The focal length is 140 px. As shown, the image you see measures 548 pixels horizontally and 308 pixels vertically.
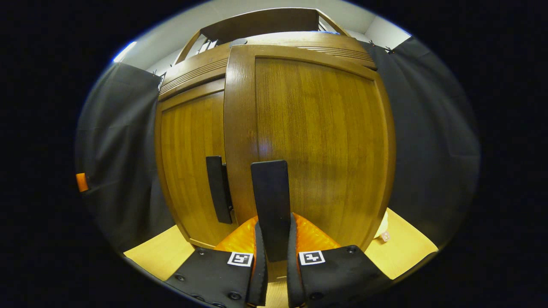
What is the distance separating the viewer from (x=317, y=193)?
0.187 m

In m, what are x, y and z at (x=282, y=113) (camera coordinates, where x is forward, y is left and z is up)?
(0.177, -0.011, 0.068)

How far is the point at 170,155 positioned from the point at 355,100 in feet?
1.416

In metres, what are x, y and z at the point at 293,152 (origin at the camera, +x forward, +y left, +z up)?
(0.181, -0.024, 0.007)

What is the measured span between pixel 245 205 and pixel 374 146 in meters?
0.242

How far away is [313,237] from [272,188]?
6.0 centimetres

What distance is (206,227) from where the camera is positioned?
28.7 centimetres

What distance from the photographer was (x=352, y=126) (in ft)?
0.631

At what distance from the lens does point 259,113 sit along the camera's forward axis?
0.174 metres

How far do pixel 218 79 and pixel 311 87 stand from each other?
0.682 ft

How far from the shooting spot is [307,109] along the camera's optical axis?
0.179 meters

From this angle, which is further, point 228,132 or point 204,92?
point 204,92

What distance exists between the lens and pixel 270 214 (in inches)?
4.50

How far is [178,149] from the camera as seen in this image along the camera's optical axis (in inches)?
10.69

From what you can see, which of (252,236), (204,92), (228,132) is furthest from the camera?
(204,92)

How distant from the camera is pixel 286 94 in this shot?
0.573 feet

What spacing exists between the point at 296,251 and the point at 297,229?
0.034 metres

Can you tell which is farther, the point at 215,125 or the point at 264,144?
the point at 215,125

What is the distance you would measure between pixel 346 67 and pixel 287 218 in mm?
288

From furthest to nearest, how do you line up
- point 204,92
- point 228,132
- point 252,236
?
1. point 204,92
2. point 228,132
3. point 252,236

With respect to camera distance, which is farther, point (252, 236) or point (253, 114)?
point (253, 114)

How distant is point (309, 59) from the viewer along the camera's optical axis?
16.7 centimetres

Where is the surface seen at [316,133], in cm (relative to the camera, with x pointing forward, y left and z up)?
(18.4, -5.8, 3.8)
